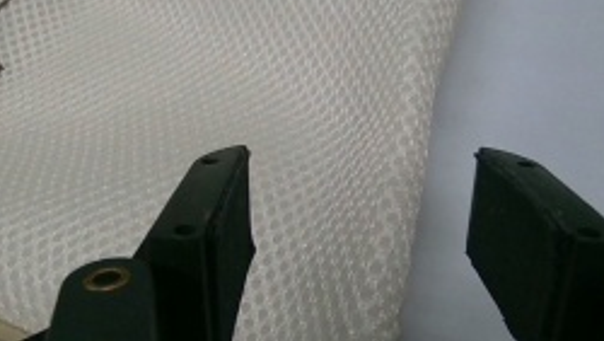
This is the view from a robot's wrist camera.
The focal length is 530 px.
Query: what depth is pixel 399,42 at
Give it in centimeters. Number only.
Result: 16.4
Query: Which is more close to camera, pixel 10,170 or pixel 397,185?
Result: pixel 397,185
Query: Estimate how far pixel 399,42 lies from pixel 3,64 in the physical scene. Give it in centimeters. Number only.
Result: 14.8
